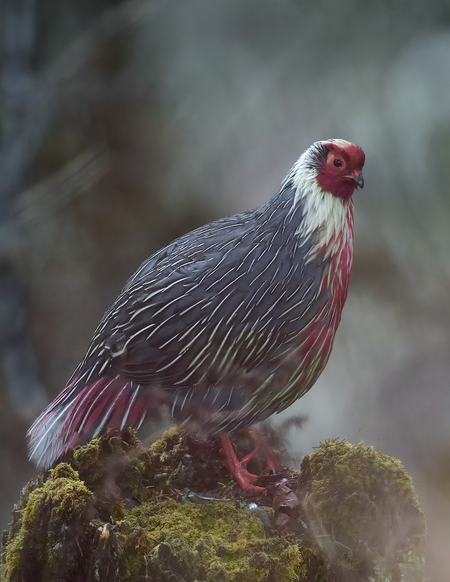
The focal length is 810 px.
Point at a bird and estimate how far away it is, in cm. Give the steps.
Position in the image: (223, 319)
Endpoints: (42, 468), (362, 185)
Size in pixels = sqrt((362 - 42)^2 + (468 - 185)^2) = 427 px
Actual size: about 39.0 cm
Depth = focal length * actual size / size in pixels = 810 * 39.0 / 427 = 74.0 cm
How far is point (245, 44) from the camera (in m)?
0.857
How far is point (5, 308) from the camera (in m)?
0.912
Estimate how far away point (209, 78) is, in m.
0.870
